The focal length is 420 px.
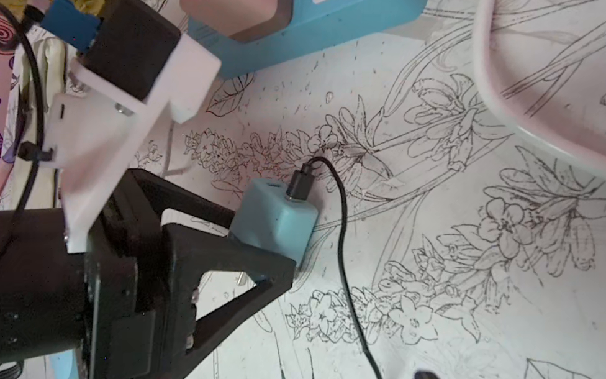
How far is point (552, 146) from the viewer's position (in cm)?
16.1

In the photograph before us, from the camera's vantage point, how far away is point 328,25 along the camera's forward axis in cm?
21.7

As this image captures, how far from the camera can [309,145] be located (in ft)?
0.81

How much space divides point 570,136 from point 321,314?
14.0 centimetres

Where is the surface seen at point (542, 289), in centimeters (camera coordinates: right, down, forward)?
(9.2, 3.5, 16.7)

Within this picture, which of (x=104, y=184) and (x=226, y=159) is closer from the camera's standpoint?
(x=104, y=184)

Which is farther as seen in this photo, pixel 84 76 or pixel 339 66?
pixel 339 66

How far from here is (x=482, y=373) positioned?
0.18 m

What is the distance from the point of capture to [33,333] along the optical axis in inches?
6.09

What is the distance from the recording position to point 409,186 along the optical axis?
0.20 meters

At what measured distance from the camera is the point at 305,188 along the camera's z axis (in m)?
0.23

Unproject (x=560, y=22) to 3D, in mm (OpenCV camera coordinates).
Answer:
(105, -64, 169)

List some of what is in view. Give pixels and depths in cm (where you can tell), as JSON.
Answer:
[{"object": "black cable", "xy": [355, 299]}, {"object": "blue charger block", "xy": [277, 222], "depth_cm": 21.8}]

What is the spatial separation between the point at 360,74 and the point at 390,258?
92mm

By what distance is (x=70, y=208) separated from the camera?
0.16m

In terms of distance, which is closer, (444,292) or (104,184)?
(104,184)

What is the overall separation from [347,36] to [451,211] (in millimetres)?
105

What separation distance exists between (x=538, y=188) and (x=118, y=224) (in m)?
0.17
